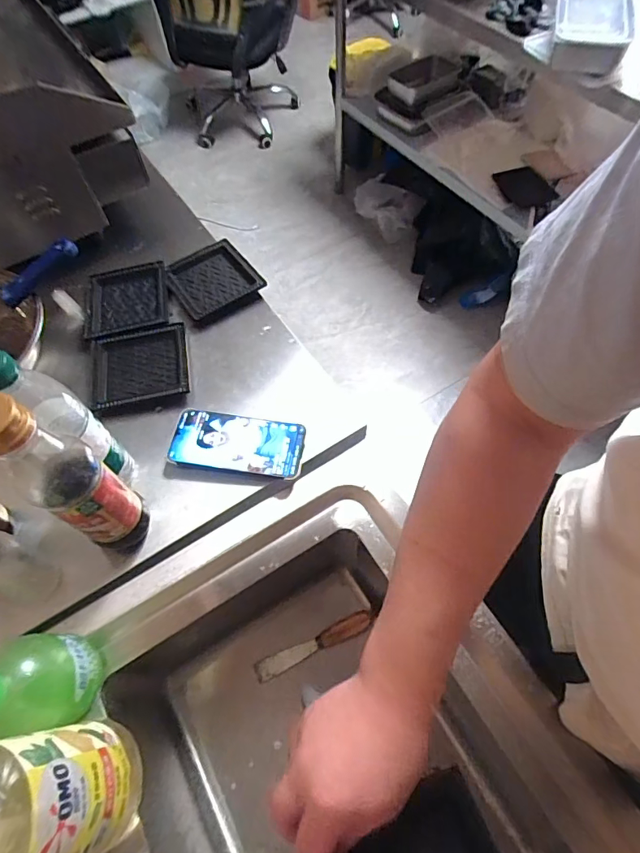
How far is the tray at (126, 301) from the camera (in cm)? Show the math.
Edge pixels: (86, 309), (167, 292)
Actual size parallel to the image plane ≈ 12.8 cm
Size in pixels = √((167 − 86)² + (309 − 292)²) = 83 px
Focal length ≈ 460 px
Depth = focal length × actual size ÷ size in pixels = 460 × 12.8 ÷ 83 = 70.9 cm
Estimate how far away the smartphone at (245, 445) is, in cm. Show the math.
Edge pixels: (173, 435), (303, 454)
Actual size parallel to the image plane ≈ 16.4 cm
Size in pixels = √((303 − 173)² + (454 − 435)²) = 131 px
Depth = focal length × actual size ÷ size in pixels = 460 × 16.4 ÷ 131 = 57.6 cm
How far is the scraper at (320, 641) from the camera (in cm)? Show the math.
Edge pixels: (256, 675), (373, 615)
Actual size parallel to the image plane ≈ 19.1 cm
Size in pixels = √((373 − 256)² + (675 − 615)²) = 131 px
Depth = focal length × actual size ÷ size in pixels = 460 × 19.1 ÷ 131 = 67.1 cm
